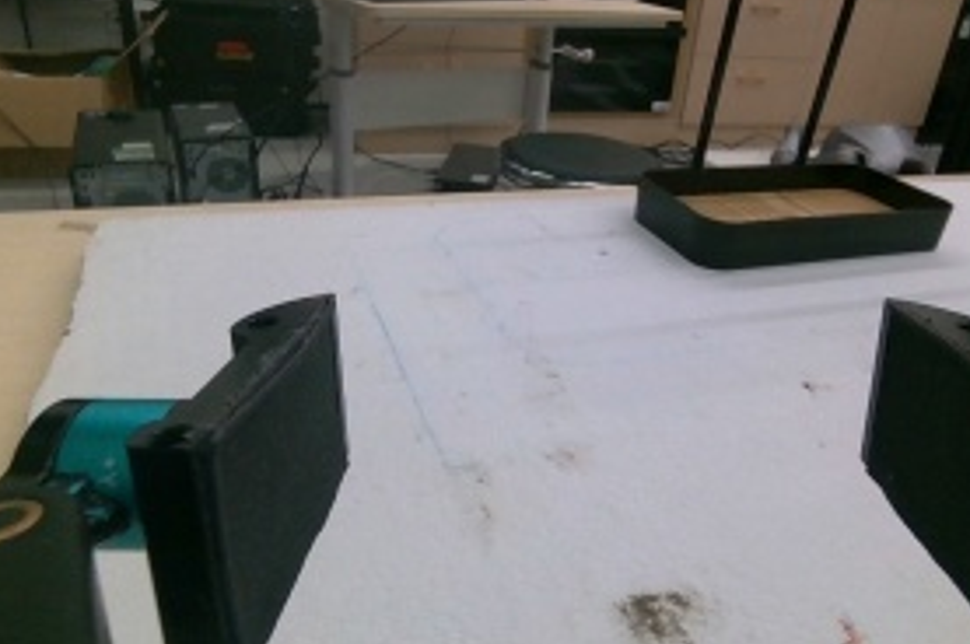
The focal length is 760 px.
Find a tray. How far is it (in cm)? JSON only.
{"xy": [758, 229], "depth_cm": 44.3}
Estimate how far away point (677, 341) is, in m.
0.368
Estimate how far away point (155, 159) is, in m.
1.390
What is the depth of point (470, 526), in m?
0.246
